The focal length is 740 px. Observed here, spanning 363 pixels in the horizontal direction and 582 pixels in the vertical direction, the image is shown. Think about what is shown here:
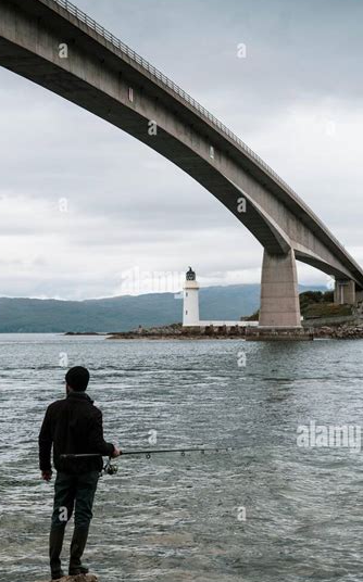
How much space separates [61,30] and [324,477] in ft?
85.8

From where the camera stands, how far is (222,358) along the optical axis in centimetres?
6067

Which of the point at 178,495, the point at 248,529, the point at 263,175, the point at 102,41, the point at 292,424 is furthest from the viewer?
the point at 263,175

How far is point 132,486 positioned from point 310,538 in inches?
165

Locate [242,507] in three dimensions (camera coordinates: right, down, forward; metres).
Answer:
(0.92, 3.26, 11.02)

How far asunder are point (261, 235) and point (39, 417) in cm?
5506

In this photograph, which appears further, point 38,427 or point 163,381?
point 163,381

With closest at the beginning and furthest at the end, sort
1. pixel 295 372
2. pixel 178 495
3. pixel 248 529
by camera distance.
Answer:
pixel 248 529 → pixel 178 495 → pixel 295 372

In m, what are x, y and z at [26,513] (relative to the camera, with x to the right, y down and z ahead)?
(-2.30, 3.30, 10.77)

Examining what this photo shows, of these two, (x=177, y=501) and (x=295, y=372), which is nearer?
(x=177, y=501)

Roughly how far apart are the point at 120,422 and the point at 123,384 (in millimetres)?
15219

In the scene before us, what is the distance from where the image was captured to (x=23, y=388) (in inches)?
1417

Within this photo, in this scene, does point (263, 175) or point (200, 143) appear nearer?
point (200, 143)

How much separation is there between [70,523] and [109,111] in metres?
34.2

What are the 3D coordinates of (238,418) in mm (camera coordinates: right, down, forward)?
(1703, 3818, 21972)

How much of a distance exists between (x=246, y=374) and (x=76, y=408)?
35.3m

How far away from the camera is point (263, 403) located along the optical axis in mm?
26363

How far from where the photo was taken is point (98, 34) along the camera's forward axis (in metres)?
34.9

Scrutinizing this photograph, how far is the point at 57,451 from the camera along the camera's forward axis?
710cm

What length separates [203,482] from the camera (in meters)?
13.0

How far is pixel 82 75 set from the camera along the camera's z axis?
35.6 m

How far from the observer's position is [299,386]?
3347 cm

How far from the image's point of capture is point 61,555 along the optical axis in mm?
8598
